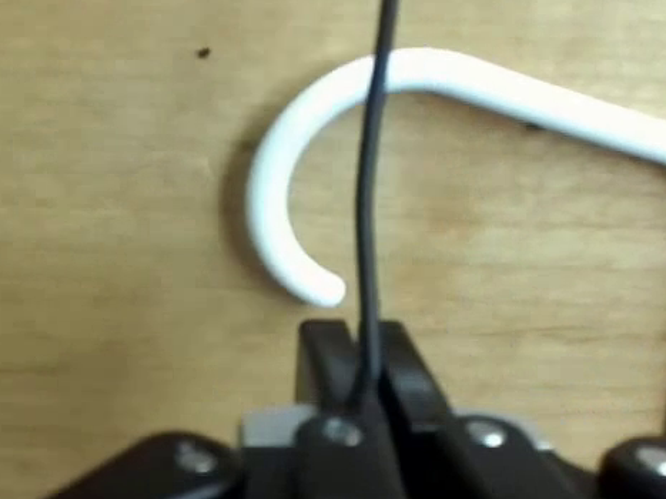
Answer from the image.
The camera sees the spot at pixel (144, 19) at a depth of 198mm.
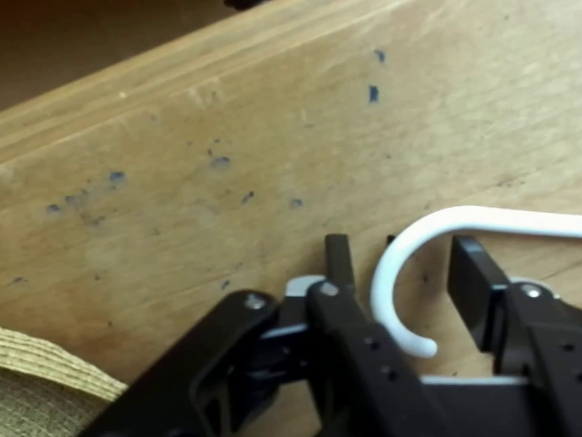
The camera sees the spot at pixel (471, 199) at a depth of 171mm.
